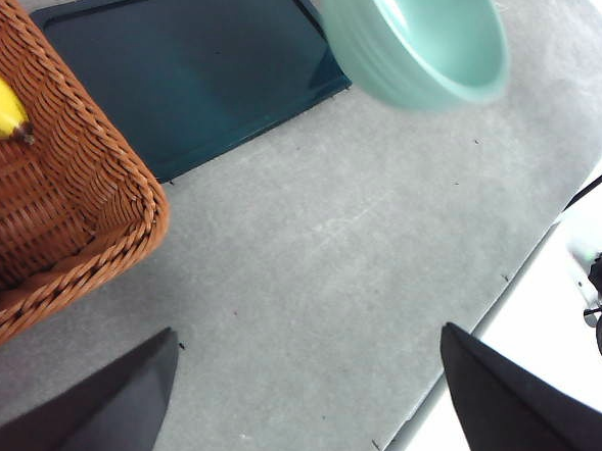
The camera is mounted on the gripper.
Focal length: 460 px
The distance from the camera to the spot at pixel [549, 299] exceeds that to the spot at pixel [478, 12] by 0.091 meters.
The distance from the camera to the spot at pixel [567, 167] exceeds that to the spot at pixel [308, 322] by 0.225 meters.
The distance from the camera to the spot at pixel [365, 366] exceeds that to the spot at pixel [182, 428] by 0.067 meters.
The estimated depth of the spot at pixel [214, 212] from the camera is 0.359 meters.
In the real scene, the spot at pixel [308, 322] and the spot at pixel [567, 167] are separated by 0.426 meters, point to point.
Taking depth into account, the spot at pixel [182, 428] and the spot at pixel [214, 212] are 0.152 meters apart.
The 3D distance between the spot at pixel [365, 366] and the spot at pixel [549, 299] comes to 0.236 meters.
